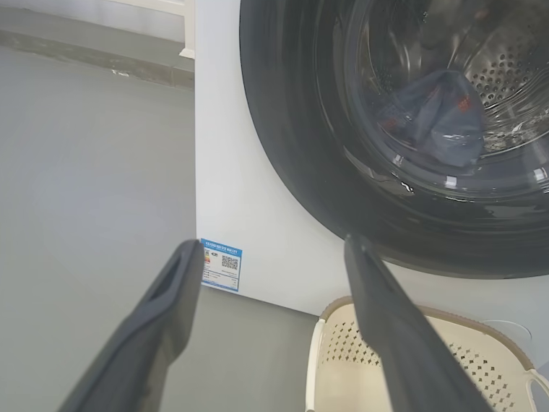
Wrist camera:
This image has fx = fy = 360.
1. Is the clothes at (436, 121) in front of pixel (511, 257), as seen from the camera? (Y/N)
N
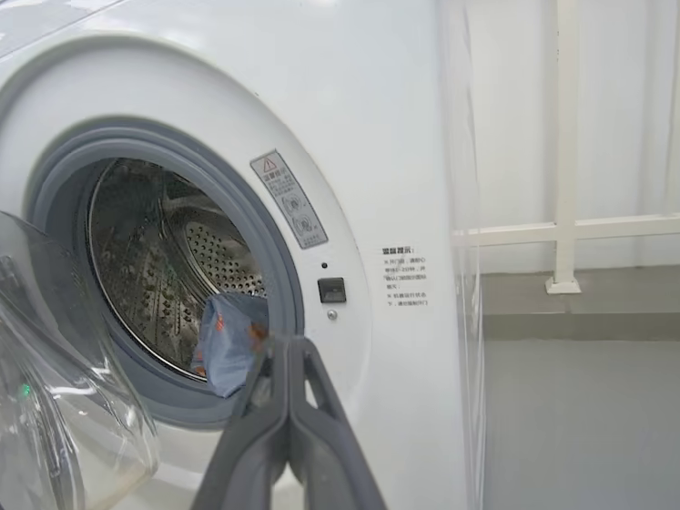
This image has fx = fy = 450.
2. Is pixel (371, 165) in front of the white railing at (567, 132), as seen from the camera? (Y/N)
Y
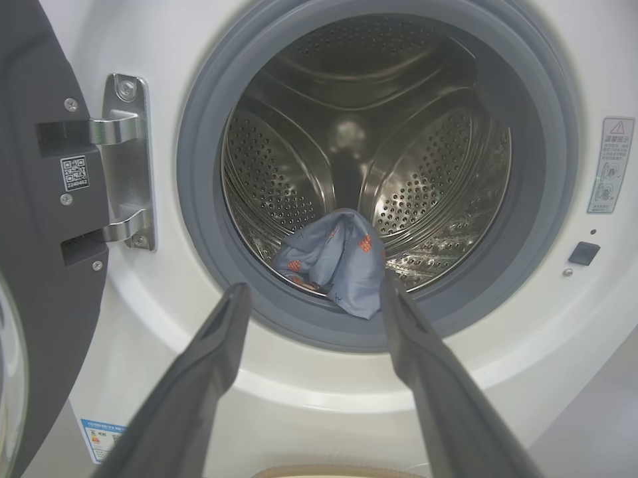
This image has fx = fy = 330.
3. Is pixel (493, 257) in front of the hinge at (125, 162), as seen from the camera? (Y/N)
N
